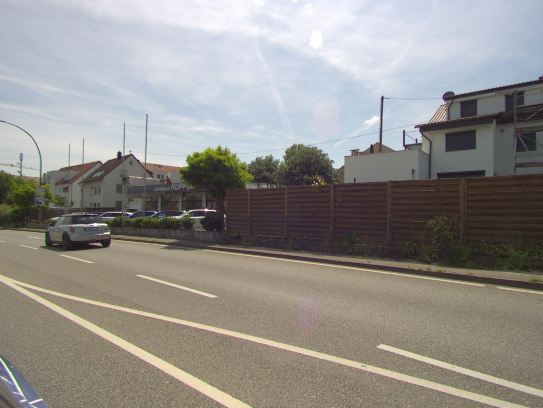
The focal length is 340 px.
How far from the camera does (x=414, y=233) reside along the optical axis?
9110 mm

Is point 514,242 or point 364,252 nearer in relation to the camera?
point 514,242

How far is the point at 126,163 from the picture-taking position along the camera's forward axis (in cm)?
6005

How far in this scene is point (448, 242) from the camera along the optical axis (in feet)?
27.6

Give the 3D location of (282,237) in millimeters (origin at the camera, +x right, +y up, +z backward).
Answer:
(396, -1170, -12086)

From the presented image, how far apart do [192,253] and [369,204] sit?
20.3 feet

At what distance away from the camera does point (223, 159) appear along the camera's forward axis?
15.2 metres

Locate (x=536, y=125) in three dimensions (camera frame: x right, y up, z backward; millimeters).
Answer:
(16100, 4648, -20337)

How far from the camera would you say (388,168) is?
2143cm

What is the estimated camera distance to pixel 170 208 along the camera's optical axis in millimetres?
45521

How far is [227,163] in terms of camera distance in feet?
49.8

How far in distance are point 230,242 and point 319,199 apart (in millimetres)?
4296

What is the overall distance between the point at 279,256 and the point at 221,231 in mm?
5845

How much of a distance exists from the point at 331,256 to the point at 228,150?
336 inches

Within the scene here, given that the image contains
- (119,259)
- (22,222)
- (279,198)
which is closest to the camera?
(119,259)

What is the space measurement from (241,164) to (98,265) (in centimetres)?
866

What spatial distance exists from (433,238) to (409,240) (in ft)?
2.09

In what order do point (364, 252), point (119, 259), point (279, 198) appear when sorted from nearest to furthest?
point (364, 252), point (119, 259), point (279, 198)

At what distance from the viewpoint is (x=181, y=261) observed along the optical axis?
1016cm

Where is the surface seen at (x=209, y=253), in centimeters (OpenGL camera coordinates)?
(-214, -165, -1166)

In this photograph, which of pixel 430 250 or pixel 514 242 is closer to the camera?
pixel 514 242

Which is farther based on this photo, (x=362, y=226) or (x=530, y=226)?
(x=362, y=226)

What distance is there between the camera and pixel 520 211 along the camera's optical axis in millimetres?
7590
